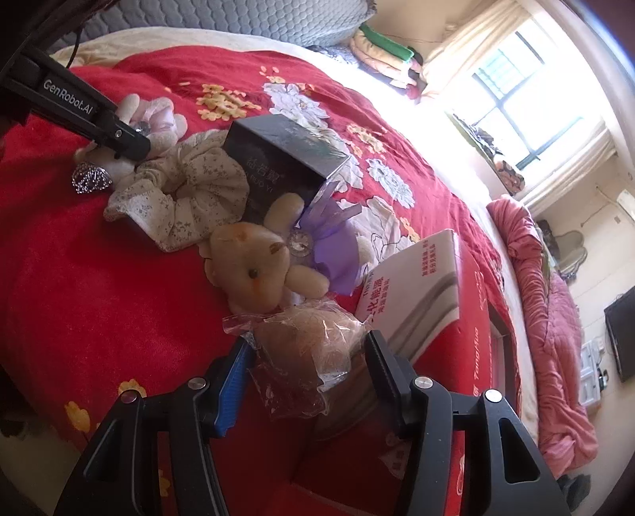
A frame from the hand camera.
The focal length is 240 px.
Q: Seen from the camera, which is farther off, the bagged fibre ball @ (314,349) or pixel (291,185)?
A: pixel (291,185)
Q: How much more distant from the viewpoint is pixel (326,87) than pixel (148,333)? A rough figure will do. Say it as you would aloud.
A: thirty-four centimetres
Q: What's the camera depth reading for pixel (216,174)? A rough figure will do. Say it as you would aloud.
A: thirteen centimetres
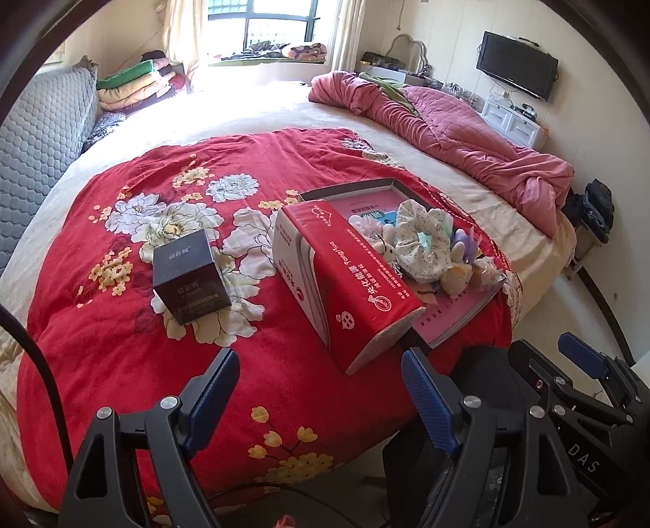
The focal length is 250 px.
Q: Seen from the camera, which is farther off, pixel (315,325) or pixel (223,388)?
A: pixel (315,325)
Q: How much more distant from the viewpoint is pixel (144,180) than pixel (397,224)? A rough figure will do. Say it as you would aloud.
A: thirteen centimetres
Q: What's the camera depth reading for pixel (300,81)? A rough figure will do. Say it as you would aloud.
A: one hundred sixty-six centimetres
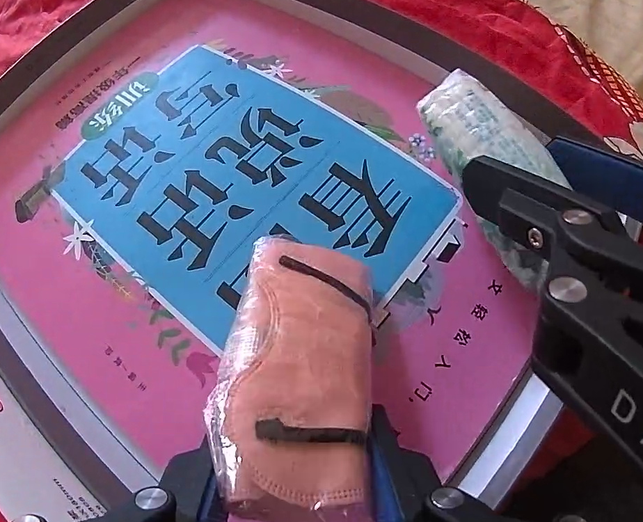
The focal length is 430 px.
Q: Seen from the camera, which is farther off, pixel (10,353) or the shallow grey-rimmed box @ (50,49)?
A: the shallow grey-rimmed box @ (50,49)
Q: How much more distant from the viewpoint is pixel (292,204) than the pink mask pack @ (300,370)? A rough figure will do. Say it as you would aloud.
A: eight centimetres
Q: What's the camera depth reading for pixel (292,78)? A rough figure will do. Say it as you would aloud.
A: twenty centimetres
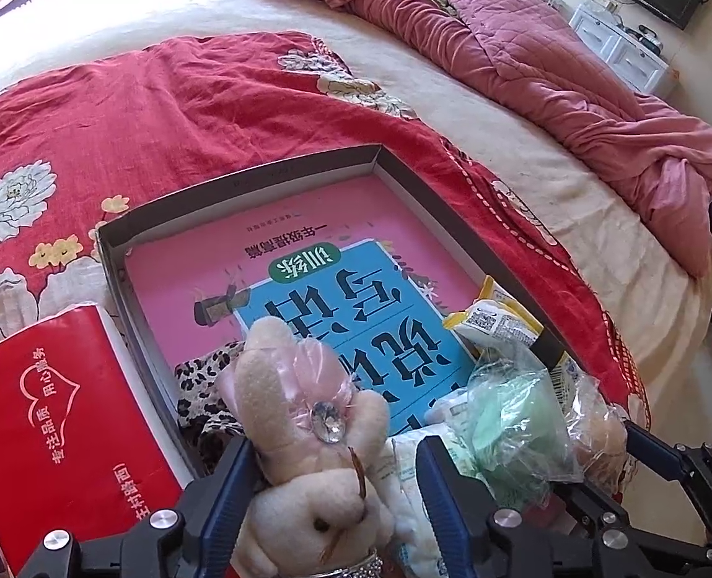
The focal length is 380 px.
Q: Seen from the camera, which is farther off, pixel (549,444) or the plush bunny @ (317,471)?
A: pixel (549,444)
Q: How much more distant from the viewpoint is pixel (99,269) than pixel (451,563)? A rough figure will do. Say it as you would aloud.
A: fourteen centimetres
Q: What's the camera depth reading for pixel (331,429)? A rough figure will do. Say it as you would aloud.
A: thirteen centimetres
